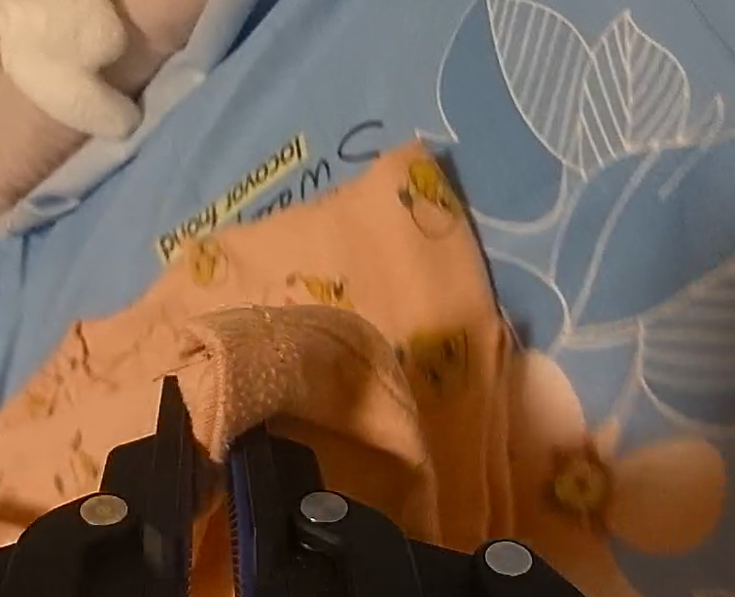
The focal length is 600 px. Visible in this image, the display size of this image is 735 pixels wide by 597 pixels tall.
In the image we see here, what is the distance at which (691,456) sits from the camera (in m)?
0.129

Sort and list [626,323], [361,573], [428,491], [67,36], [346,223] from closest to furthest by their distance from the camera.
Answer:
[361,573] → [428,491] → [626,323] → [346,223] → [67,36]

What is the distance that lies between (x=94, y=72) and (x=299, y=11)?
15.7cm

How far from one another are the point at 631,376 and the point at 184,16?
30.3 cm

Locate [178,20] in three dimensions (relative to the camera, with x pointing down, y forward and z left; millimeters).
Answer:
(-165, 316, 106)

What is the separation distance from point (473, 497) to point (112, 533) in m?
0.098

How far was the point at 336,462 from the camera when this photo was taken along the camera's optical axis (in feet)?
0.407

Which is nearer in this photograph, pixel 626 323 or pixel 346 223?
pixel 626 323

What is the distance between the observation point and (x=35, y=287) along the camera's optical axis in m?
0.406

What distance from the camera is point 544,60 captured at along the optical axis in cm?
19.1

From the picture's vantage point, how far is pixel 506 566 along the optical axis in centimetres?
7.7

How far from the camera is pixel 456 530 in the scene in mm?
144

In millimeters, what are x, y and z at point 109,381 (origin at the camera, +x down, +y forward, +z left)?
(46, 294, 134)

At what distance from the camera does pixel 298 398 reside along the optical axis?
114 millimetres

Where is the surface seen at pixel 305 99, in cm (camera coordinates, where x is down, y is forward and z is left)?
(-9.1, 26.5, 2.6)

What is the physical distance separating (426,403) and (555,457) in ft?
0.128

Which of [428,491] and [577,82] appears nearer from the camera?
[428,491]

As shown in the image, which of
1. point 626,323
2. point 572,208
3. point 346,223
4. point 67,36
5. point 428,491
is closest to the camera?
point 428,491

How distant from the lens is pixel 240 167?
0.929ft

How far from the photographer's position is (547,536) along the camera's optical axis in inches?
5.66

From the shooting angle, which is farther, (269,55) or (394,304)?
(269,55)

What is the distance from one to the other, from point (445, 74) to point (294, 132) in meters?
0.080

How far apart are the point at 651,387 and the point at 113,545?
0.128m
